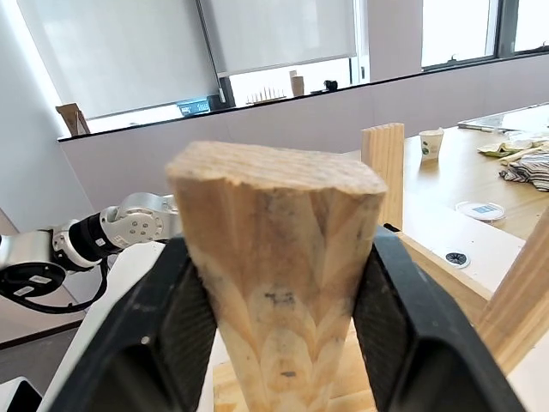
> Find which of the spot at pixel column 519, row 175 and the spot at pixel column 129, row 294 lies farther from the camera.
The spot at pixel column 519, row 175.
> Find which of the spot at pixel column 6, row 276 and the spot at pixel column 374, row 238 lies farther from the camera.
The spot at pixel column 6, row 276.
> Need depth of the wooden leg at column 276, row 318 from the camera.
0.07 m.
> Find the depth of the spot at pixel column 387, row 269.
0.06 m.
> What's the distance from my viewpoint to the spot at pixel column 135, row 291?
0.06 m.
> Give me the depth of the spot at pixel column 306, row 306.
0.07 m.
